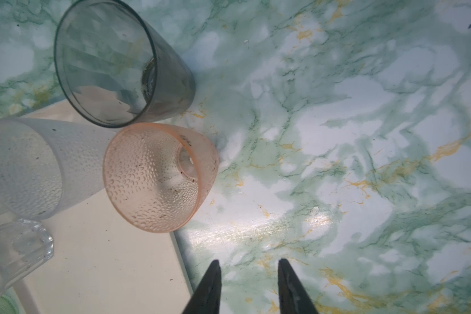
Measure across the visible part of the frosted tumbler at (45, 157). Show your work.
Real size ~ 7.2 cm
Opposite edges: (39, 219), (50, 120)
Size in the image = sqrt((50 - 39)**2 + (219 - 120)**2) = 100 px
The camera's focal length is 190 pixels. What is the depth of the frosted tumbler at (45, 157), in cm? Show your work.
Depth = focal length * real size / size in the image = 190 * 7.2 / 100 = 13.7 cm
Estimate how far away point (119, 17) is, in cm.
12.7
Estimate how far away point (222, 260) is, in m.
0.22
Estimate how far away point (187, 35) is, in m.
0.18
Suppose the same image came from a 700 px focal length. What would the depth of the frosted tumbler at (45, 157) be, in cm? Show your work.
Depth = focal length * real size / size in the image = 700 * 7.2 / 100 = 50.4 cm
